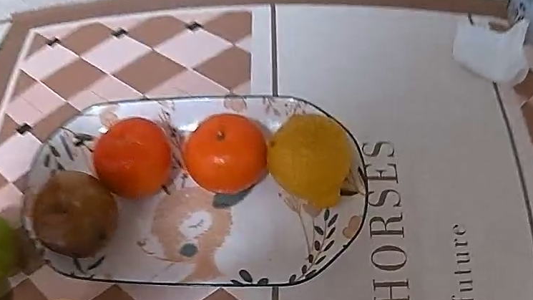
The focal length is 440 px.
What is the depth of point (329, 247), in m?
0.309
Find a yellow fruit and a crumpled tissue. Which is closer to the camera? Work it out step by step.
Yellow fruit: at (310, 159), depth: about 29.6 cm
Crumpled tissue: at (491, 50), depth: about 38.4 cm
Depths: 29.6 < 38.4
Answer: yellow fruit
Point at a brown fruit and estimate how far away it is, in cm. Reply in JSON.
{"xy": [74, 213], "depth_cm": 28.8}
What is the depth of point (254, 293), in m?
0.322
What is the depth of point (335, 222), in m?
0.323
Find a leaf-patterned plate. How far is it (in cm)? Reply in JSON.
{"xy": [245, 247], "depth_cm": 32.8}
